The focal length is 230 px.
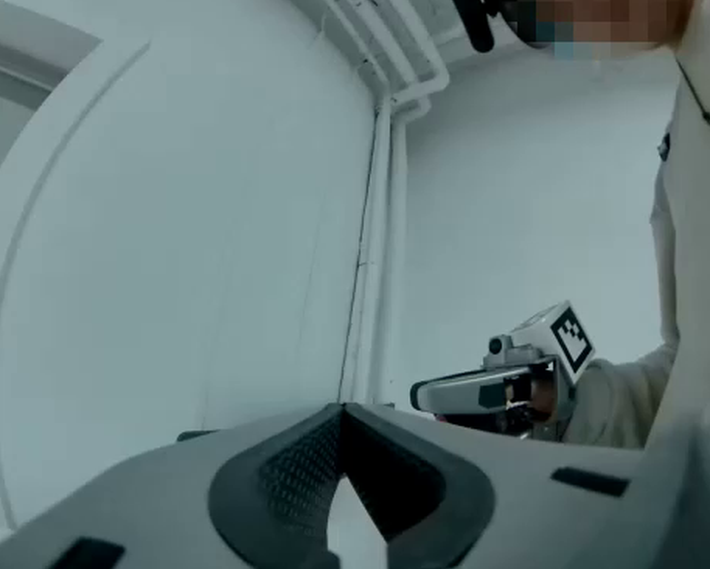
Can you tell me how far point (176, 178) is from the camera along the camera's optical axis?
1.441 ft

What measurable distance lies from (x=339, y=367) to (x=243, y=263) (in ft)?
1.67

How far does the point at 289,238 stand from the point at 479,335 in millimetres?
791

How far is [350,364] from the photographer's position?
0.85 metres

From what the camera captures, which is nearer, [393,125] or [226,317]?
[226,317]

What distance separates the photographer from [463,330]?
2.952 ft

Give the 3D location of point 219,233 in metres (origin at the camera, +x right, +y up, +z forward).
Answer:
(-0.335, 0.129, 0.526)

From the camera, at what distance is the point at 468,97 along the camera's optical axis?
1.25 metres

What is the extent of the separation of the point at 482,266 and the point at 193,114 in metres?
1.14

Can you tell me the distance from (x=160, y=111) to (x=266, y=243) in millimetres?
455

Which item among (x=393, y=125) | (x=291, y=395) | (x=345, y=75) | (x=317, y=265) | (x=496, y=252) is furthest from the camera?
(x=393, y=125)

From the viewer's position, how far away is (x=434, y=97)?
1.42 metres

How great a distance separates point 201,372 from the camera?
0.45 m

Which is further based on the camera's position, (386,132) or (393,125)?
(393,125)

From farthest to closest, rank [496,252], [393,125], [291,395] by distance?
1. [393,125]
2. [496,252]
3. [291,395]

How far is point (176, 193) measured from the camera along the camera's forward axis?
0.44 meters

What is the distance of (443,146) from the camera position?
4.078ft

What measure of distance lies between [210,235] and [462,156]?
4.214ft

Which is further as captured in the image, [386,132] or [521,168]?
[386,132]

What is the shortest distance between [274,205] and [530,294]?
97.5 cm

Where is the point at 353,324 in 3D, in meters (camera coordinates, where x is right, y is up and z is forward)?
(-0.005, -0.154, 0.902)

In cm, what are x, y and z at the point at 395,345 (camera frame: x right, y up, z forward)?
(17.7, -26.6, 99.0)

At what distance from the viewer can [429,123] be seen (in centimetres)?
135.9
